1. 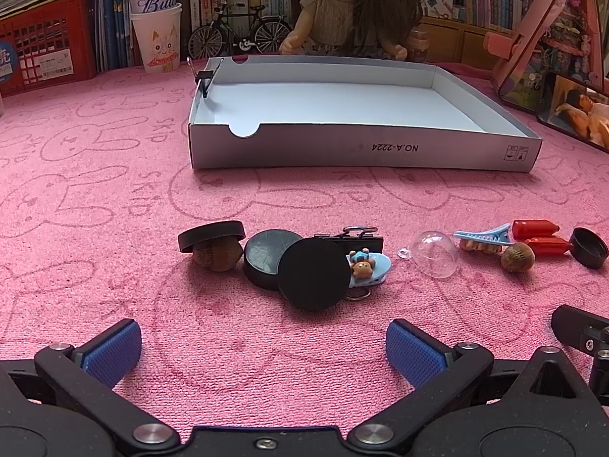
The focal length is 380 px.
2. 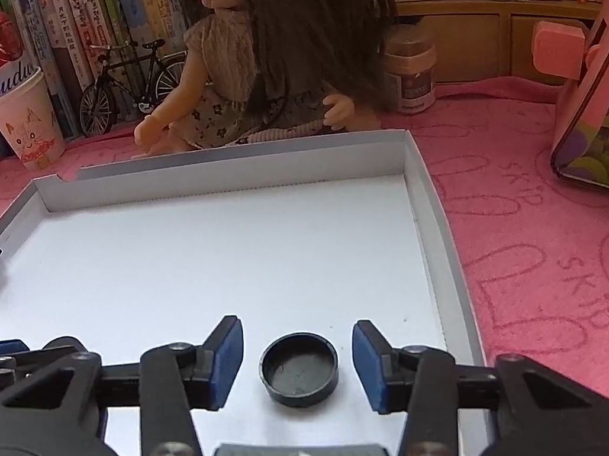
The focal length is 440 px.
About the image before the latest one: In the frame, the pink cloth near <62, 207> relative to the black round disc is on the left.
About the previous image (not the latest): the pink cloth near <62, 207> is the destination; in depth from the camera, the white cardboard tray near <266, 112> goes closer
